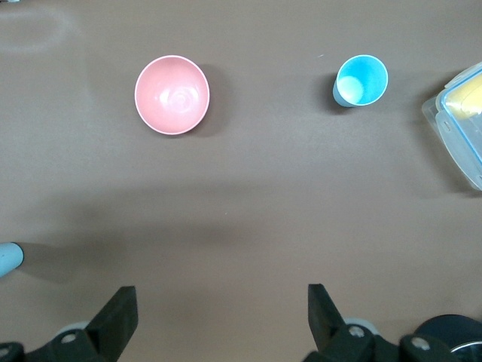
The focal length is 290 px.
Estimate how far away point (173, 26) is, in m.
0.536
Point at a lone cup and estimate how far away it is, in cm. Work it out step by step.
Position in the image: (360, 81)
Edges: (360, 55), (360, 105)
Size in the image = 105 - 55 = 50 px
Physical size: about 8.3 cm
Depth = focal length * physical size / size in the image = 290 * 8.3 / 50 = 48.1 cm
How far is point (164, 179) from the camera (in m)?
0.569
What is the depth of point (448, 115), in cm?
43.7
